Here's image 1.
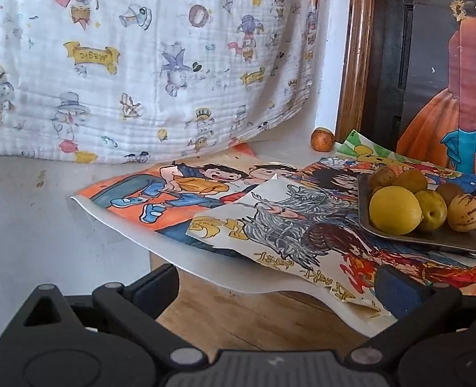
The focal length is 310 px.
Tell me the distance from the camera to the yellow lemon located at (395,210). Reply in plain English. The z-distance from the camera to the yellow lemon located at (395,210) is 11.5 inches.
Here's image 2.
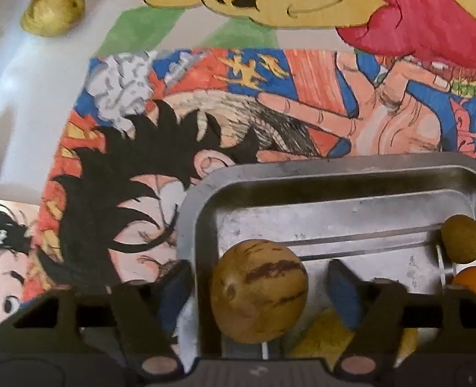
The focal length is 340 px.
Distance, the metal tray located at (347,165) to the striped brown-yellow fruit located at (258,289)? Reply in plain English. The striped brown-yellow fruit located at (258,289) lies at a distance from the metal tray located at (347,165) of about 3.6 inches.
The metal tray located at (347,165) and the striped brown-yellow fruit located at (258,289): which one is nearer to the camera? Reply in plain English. The nearer to the camera, of the metal tray located at (347,165) and the striped brown-yellow fruit located at (258,289), is the striped brown-yellow fruit.
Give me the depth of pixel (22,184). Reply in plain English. The range from the camera to pixel (22,184) is 8.3 inches.
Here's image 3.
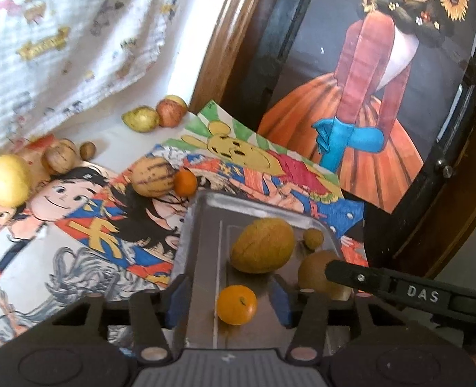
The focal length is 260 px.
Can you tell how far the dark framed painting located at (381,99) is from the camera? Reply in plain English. From the viewpoint of this photo, the dark framed painting located at (381,99) is 27.0 inches away.
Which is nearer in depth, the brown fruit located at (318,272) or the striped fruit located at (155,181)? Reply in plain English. The brown fruit located at (318,272) and the striped fruit located at (155,181) differ in depth, and the closer of them is the brown fruit.
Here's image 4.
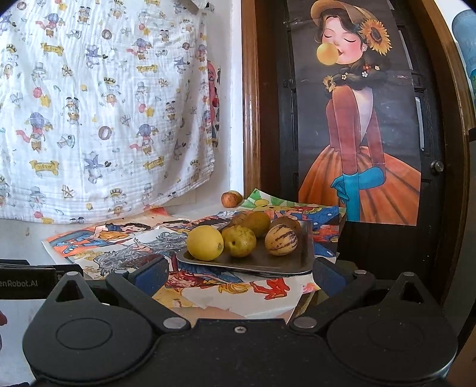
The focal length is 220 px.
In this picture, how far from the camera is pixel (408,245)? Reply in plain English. The camera depth at pixel (408,245) is 31.1 inches.
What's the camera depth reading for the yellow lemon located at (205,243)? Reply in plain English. From the viewpoint of this photo, the yellow lemon located at (205,243) is 12.4 inches away.
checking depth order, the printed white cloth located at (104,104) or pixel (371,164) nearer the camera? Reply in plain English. Of pixel (371,164) and the printed white cloth located at (104,104), the one nearer the lens is the printed white cloth located at (104,104).
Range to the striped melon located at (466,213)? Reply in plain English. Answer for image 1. The striped melon located at (466,213) is at a depth of 11.9 inches.
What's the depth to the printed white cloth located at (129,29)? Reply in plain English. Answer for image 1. From where the picture was taken, the printed white cloth located at (129,29) is about 12.2 inches away.
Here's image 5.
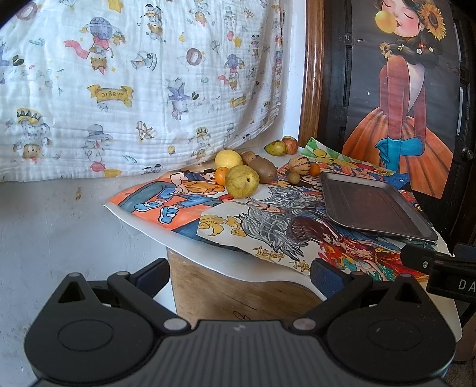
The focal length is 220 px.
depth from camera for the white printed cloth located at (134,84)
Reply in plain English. The estimated depth of the white printed cloth located at (134,84) from the camera is 10.0 inches.
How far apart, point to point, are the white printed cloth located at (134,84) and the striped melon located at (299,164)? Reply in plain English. Measured in 3D, the distance from the white printed cloth located at (134,84) to the striped melon located at (299,164) is 14.9 inches.
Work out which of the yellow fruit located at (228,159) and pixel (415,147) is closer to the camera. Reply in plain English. Comparing how far the yellow fruit located at (228,159) and pixel (415,147) are from the camera, the nearer is the yellow fruit located at (228,159).
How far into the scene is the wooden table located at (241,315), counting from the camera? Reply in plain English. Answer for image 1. The wooden table located at (241,315) appears at a camera distance of 15.3 inches.
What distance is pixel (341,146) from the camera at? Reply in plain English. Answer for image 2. The range from the camera to pixel (341,146) is 7.9 inches.
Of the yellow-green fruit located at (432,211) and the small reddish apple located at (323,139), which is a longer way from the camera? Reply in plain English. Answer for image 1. Of the two, the yellow-green fruit located at (432,211) and the small reddish apple located at (323,139), the farther is the small reddish apple.
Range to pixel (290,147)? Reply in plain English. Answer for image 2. The camera depth at pixel (290,147) is 8.0 inches.
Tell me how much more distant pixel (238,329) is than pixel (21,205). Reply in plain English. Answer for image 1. From the camera, pixel (238,329) is more distant than pixel (21,205) by 4.6 inches.
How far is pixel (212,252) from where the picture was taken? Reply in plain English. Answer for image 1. The z-distance from the camera to pixel (212,252) is 9.5 inches.
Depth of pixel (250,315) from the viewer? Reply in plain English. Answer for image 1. From the look of it, pixel (250,315) is 14.9 inches from the camera.
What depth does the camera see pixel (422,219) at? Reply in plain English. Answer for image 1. Relative to the camera, pixel (422,219) sits at a depth of 11.8 inches.
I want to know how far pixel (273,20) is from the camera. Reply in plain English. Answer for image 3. The camera sees pixel (273,20) at a depth of 25.7 inches.
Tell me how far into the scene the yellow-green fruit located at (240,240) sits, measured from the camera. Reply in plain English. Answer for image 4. The yellow-green fruit located at (240,240) sits 12.7 inches from the camera.
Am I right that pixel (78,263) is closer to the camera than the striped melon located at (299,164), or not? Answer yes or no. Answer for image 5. yes
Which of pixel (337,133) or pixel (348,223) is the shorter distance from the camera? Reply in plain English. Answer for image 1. Between pixel (337,133) and pixel (348,223), the one more in the foreground is pixel (348,223).
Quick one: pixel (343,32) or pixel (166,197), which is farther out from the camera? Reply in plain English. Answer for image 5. Checking pixel (166,197) against pixel (343,32), the farther from the camera turns out to be pixel (343,32).
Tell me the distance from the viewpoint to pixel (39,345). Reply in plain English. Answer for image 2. Relative to the camera, pixel (39,345) sits at a depth of 2.4 inches.
